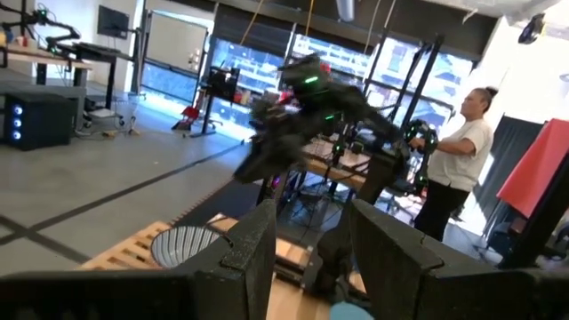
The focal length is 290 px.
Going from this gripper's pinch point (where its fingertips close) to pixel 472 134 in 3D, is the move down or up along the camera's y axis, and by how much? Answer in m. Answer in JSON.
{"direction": "up", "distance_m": 0.223}

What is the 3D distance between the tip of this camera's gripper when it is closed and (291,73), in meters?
0.428

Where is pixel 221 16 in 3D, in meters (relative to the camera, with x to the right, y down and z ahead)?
(-1.118, -2.490, 4.862)

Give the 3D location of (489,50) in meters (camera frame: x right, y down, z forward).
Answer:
(3.005, -1.677, 4.233)

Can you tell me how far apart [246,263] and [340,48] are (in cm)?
503.8

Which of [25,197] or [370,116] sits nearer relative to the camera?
[370,116]

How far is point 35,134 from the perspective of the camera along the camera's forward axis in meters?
2.693

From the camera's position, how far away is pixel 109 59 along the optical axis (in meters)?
3.677

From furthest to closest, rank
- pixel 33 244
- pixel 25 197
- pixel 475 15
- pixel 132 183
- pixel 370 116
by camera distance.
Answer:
pixel 475 15 > pixel 132 183 > pixel 25 197 > pixel 33 244 > pixel 370 116

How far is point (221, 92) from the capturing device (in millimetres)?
4809

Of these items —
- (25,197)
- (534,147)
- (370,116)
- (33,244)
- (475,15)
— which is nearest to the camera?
(370,116)

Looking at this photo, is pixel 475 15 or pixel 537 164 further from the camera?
pixel 475 15

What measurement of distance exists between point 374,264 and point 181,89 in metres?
5.560

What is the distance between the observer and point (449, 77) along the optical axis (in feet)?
15.102

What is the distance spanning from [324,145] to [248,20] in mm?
3522

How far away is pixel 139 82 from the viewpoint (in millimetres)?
5166

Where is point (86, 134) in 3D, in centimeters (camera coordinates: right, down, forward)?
(-238.4, -33.4, 338.0)

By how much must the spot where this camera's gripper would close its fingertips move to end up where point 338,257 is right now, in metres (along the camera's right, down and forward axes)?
(0.121, 0.226, 0.634)

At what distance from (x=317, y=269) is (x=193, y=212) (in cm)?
197.0

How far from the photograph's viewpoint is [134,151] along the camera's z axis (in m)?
3.439

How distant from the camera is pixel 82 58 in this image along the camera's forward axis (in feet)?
10.972

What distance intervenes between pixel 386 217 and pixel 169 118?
562.9cm

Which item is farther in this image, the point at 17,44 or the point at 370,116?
the point at 17,44

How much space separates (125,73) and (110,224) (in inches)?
149.50

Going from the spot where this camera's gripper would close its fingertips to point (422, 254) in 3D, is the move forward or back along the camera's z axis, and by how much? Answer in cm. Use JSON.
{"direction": "back", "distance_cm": 4.5}

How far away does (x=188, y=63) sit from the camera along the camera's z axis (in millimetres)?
5010

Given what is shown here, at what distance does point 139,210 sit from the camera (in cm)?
232.4
